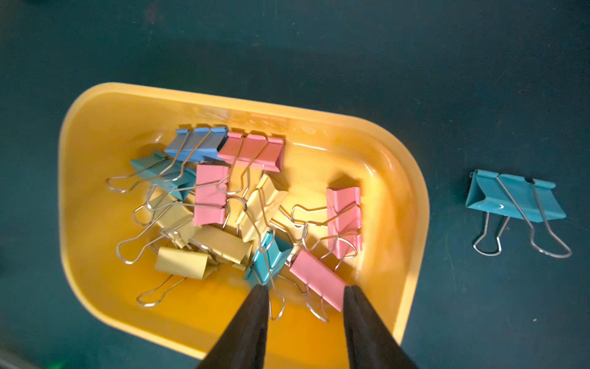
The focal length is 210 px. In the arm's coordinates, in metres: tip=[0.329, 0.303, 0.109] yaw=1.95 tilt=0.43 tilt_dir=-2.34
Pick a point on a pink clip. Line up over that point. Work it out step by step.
Pink clip: pixel (210, 197)
Spot straight below the gripper: (319, 234)
Error right in the picture: about -0.098 m
Error up in the picture: about 0.030 m
Picture right, in the arm's axes = (cos(yaw), sin(yaw)) = (cos(1.95), sin(1.95)) = (-0.370, 0.929)
Picture up, in the arm's axes = (-sin(yaw), cos(yaw)) = (-0.929, -0.370)
Move = error right * picture right + error up * picture up = -0.098 * (-0.370, 0.929) + 0.030 * (-0.929, -0.370) = (0.008, -0.102) m
New position = tip + move = (0.329, 0.303) + (0.008, -0.102) = (0.337, 0.201) m
Length of the move = sqrt(0.008^2 + (-0.102)^2) = 0.102 m
Lined up to begin with (within 0.02 m)? 0.102 >= 0.02, so no
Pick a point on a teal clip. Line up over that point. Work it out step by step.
Teal clip: pixel (277, 247)
Spot straight below the gripper: (319, 234)
Error right in the picture: about -0.034 m
Error up in the picture: about -0.008 m
Picture right, in the arm's axes = (cos(yaw), sin(yaw)) = (cos(1.95), sin(1.95)) = (-0.370, 0.929)
Picture up, in the arm's axes = (-sin(yaw), cos(yaw)) = (-0.929, -0.370)
Move = error right * picture right + error up * picture up = -0.034 * (-0.370, 0.929) + (-0.008) * (-0.929, -0.370) = (0.020, -0.029) m
New position = tip + move = (0.329, 0.303) + (0.020, -0.029) = (0.349, 0.274) m
Length of the move = sqrt(0.020^2 + (-0.029)^2) = 0.035 m
Lined up to begin with (within 0.02 m)? 0.035 >= 0.02, so no
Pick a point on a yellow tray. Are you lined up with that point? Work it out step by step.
Yellow tray: pixel (121, 121)
Spot straight below the gripper: (319, 234)
Error right in the picture: about -0.156 m
Error up in the picture: about 0.090 m
Picture right, in the arm's axes = (cos(yaw), sin(yaw)) = (cos(1.95), sin(1.95)) = (-0.370, 0.929)
Picture up, in the arm's axes = (-sin(yaw), cos(yaw)) = (-0.929, -0.370)
Move = error right * picture right + error up * picture up = -0.156 * (-0.370, 0.929) + 0.090 * (-0.929, -0.370) = (-0.026, -0.178) m
New position = tip + move = (0.329, 0.303) + (-0.026, -0.178) = (0.303, 0.125) m
Length of the move = sqrt((-0.026)^2 + (-0.178)^2) = 0.180 m
Lined up (within 0.02 m)? 0.180 >= 0.02, so no
